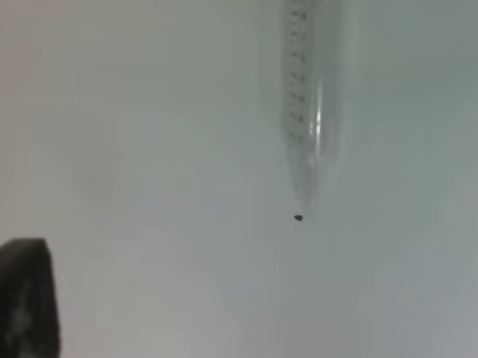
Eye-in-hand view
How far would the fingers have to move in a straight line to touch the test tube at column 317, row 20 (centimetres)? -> 13.1
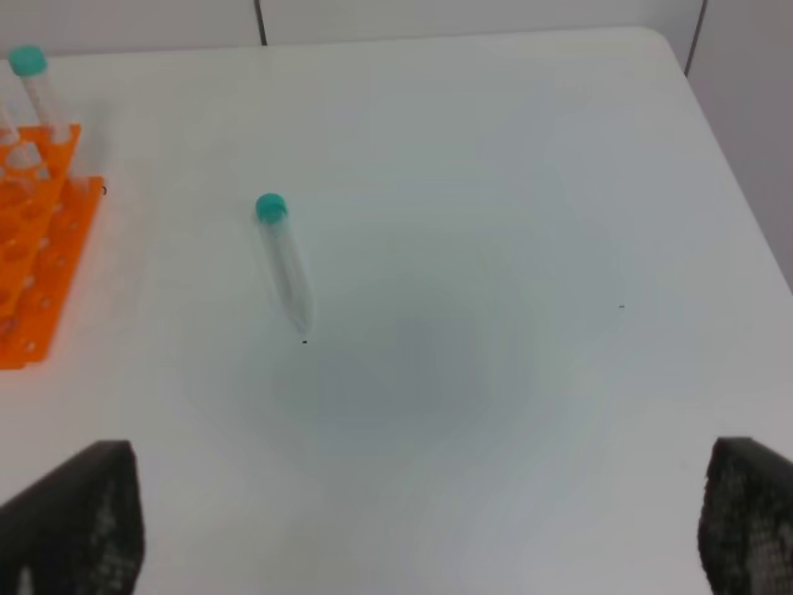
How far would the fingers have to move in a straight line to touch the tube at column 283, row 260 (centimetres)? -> 40.3
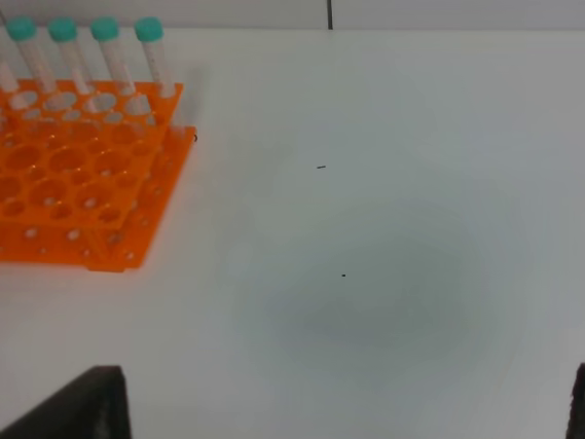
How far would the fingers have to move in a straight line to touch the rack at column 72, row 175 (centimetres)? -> 40.9
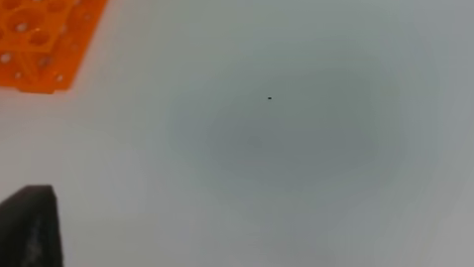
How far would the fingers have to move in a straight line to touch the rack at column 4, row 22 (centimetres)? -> 38.9
